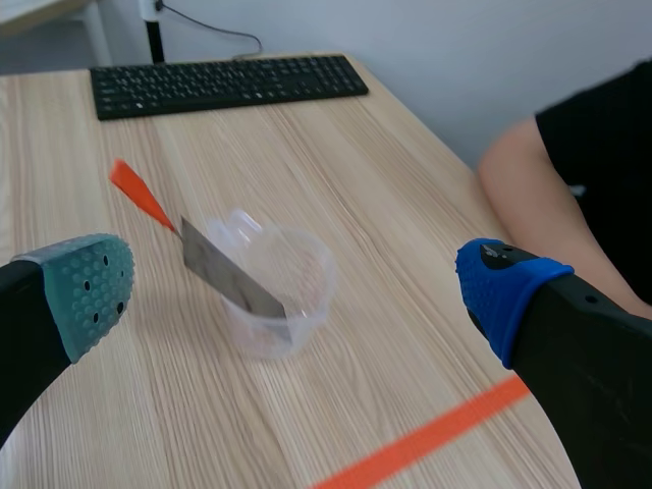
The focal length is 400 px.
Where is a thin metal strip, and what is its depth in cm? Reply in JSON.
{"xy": [231, 275], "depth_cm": 30.2}
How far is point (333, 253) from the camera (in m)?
0.438
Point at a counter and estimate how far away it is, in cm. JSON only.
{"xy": [337, 173], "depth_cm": 52.8}
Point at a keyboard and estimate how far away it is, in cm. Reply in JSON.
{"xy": [225, 75], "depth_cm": 62.1}
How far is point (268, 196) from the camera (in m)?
0.482
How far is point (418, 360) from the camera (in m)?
0.368
